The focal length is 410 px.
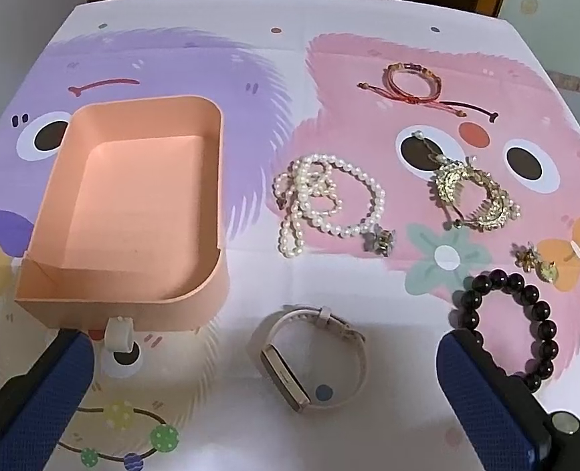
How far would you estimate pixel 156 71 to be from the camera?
39.4 centimetres

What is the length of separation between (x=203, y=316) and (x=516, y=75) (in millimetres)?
461

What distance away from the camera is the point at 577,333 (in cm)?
26.2

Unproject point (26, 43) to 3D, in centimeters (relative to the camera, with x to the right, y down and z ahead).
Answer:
(-78.6, -57.6, 95.7)

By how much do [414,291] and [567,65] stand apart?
3.624ft

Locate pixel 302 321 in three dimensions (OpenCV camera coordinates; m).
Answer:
(0.009, 0.056, 0.265)

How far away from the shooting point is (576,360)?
0.822ft

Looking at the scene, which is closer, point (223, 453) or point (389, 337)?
point (223, 453)

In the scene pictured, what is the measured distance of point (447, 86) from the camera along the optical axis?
0.405 m

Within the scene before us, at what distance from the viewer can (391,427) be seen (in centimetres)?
22.9

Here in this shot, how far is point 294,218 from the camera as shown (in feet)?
0.978

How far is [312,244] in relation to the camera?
11.60 inches

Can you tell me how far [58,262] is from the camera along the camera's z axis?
0.264 meters

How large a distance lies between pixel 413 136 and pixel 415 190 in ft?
0.208

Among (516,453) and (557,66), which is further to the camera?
(557,66)

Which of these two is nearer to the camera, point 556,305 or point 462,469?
point 462,469

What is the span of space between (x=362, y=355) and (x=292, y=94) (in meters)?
0.250

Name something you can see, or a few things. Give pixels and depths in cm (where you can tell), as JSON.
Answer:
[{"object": "tray", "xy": [128, 204], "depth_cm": 30.2}, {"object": "red cord bracelet", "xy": [409, 81]}, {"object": "watch", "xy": [313, 362], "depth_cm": 25.0}]
